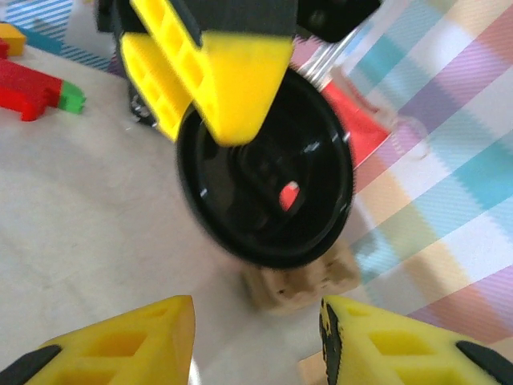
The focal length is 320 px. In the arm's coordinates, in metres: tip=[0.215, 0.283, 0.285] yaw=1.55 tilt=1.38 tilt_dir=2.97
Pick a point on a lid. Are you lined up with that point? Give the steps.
Lid: pixel (264, 172)
Where the gripper would land if lowered straight down: below the image
Gap right in the image ~ 0.005 m
Gap up in the image ~ 0.073 m
Image right, in the arm's axes = (cos(yaw), sin(yaw)) = (cos(1.55), sin(1.55)) = (0.021, 1.000)
Image up, in the arm's axes = (-sin(yaw), cos(yaw)) = (-1.000, 0.021)
Move = gap right * image right + gap up * image up = 0.005 * (0.021, 1.000) + 0.073 * (-1.000, 0.021) = (-0.073, 0.007) m
New position = tip + move = (0.215, 0.283) + (-0.073, 0.007) = (0.142, 0.290) m
Distance to move = sqrt((-0.073)**2 + 0.007**2) = 0.073 m
Lined up (within 0.02 m)? 0.073 >= 0.02, so no
